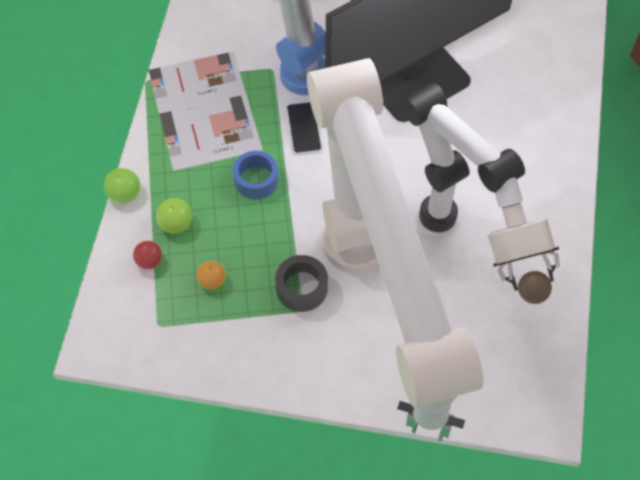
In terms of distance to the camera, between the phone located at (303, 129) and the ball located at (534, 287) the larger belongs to the phone.
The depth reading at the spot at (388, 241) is 1.8 m.
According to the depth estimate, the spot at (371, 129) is 1.9 m from the camera.
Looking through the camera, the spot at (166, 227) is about 2.3 m away.
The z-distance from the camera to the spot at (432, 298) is 1.8 m.
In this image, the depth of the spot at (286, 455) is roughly 3.0 m.
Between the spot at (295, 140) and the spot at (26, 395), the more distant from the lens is the spot at (26, 395).
